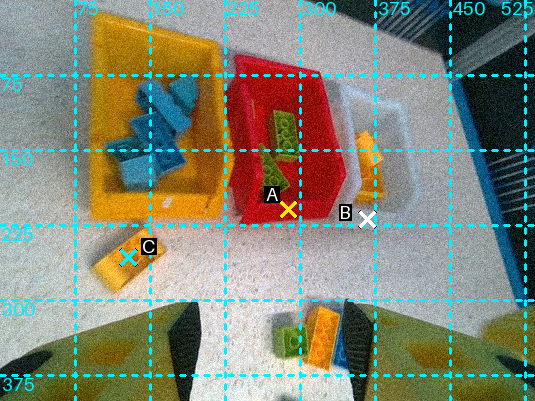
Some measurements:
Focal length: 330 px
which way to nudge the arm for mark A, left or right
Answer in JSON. {"result": "right"}
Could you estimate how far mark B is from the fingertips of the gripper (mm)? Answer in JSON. {"result_mm": 363}
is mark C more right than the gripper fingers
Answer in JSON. {"result": false}
